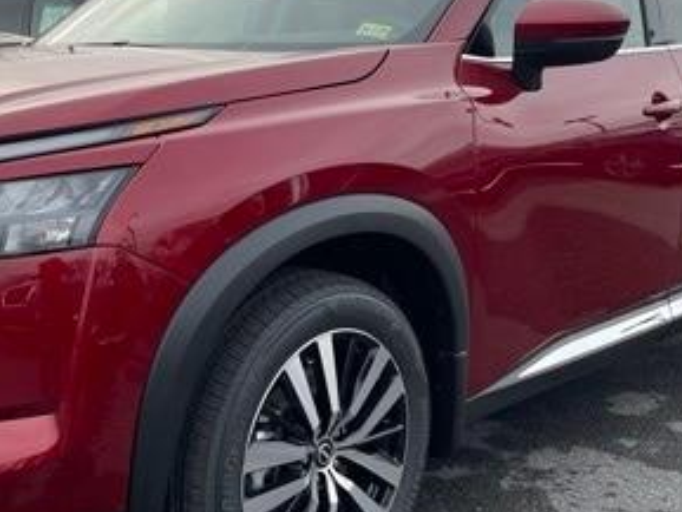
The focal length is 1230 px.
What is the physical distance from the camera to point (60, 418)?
225cm

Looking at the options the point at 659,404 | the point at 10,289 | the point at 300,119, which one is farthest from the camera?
the point at 659,404

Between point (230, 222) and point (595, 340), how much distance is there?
60.4 inches

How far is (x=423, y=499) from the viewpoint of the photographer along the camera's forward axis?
11.7 ft

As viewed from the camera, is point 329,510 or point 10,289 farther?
point 329,510

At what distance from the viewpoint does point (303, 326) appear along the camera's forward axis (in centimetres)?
261

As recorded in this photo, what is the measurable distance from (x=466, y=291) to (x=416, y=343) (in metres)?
0.20

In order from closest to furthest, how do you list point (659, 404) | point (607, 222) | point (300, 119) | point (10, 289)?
point (10, 289) < point (300, 119) < point (607, 222) < point (659, 404)

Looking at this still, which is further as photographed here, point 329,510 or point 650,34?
point 650,34

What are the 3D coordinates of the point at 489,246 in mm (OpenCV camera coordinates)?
(365, -24, 3103)

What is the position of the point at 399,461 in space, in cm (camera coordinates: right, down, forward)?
(14, 49, 297)

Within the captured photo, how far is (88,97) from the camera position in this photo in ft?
7.90

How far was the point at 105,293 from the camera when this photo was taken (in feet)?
7.37

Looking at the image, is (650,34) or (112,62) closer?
(112,62)

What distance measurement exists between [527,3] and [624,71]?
0.57 meters

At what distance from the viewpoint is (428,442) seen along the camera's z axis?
3.09 meters

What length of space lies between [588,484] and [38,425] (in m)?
2.00

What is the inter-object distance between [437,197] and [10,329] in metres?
1.14

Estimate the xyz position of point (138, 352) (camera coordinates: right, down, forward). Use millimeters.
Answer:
(-383, 183, 2310)

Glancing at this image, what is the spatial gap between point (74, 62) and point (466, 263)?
1.08 m

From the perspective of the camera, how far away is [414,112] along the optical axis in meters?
2.91

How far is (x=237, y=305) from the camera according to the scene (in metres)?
2.45

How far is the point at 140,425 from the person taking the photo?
2341mm
